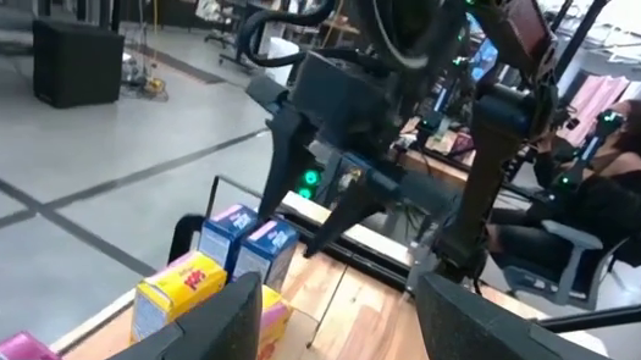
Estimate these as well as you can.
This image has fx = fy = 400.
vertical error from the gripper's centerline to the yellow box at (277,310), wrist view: 137 mm down.
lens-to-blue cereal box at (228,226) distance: 438 mm.
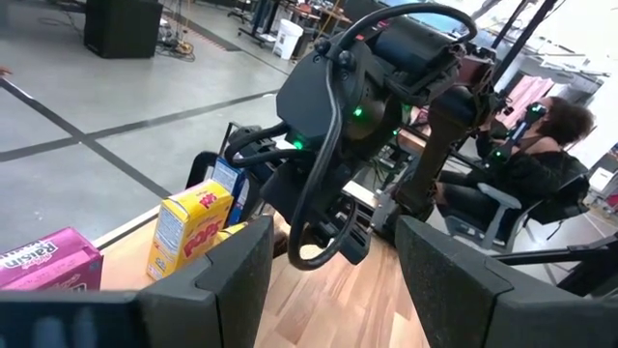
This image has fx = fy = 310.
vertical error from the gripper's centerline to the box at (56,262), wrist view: 83 mm down.
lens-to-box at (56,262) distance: 229 mm.
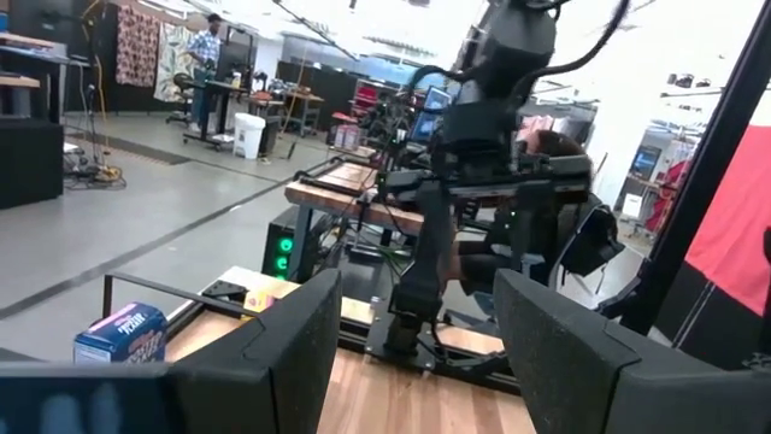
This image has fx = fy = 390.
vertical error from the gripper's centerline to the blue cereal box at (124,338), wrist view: 173 mm down.
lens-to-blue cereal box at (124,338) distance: 363 mm.
